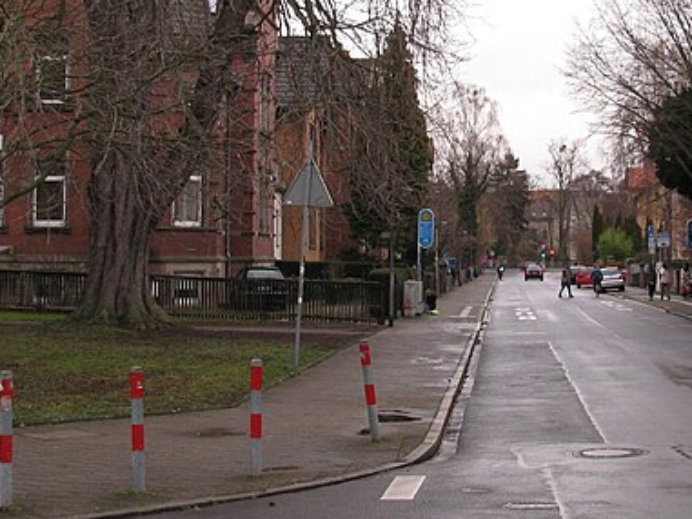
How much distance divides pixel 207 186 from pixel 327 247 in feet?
122

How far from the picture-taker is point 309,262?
2149 inches

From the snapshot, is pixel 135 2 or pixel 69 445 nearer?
pixel 69 445

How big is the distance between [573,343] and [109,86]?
664 inches

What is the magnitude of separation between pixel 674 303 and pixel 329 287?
26251 millimetres

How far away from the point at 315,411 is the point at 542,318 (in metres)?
29.4

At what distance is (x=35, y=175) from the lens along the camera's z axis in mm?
18346

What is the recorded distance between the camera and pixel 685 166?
4967cm

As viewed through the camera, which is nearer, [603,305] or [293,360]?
[293,360]

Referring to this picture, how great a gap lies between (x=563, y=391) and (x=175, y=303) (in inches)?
671

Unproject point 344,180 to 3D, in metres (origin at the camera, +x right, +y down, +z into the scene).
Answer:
(-0.03, -1.59, 26.27)

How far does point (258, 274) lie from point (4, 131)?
1916 centimetres

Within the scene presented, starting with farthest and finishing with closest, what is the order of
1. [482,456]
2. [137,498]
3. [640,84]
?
[640,84], [482,456], [137,498]

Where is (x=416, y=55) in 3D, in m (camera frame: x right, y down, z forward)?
(1.24, -3.58, 22.77)

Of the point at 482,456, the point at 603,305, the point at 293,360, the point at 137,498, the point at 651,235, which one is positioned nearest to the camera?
the point at 137,498

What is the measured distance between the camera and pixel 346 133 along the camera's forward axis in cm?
2426

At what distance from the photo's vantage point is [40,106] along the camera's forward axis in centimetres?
1634

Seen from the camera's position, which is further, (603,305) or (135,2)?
(603,305)

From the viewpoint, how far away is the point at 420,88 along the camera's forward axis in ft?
77.0

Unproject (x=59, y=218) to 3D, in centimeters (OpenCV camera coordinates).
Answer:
(-935, -136, 4365)

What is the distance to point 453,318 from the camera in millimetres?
42336

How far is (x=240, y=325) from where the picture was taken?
31778 millimetres

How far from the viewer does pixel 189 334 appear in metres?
27.5
